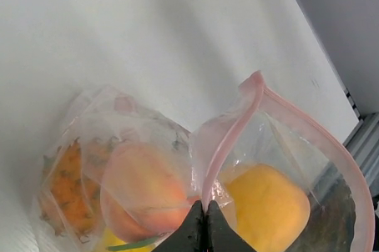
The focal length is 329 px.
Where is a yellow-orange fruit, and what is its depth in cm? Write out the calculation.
Position in the image: (268, 208)
Edges: (234, 178), (297, 237)
Span in pixels = √((297 − 234)² + (237 − 178)²) = 86 px
Actual span ≈ 6.5 cm
Distance from the camera = focal length × actual span ÷ span in pixels = 329 × 6.5 ÷ 86 = 24.9 cm
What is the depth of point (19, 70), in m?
0.353
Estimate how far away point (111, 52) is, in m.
0.409
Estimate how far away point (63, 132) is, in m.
0.371
